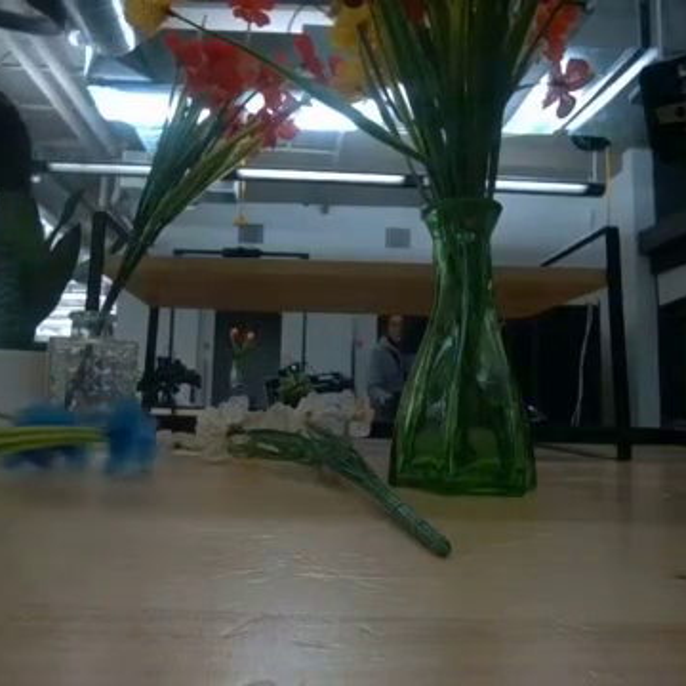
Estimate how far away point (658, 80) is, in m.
0.338
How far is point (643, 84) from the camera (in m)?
0.338
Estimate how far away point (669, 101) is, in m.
0.341
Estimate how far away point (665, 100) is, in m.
0.340
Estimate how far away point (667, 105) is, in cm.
34.1
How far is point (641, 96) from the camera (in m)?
0.342
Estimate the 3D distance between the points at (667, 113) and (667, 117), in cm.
0.2
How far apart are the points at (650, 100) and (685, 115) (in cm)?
2.0
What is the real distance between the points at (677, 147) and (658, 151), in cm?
1.3
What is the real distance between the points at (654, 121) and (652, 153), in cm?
1.8
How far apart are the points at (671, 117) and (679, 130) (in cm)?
1.6
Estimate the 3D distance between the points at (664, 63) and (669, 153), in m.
0.051
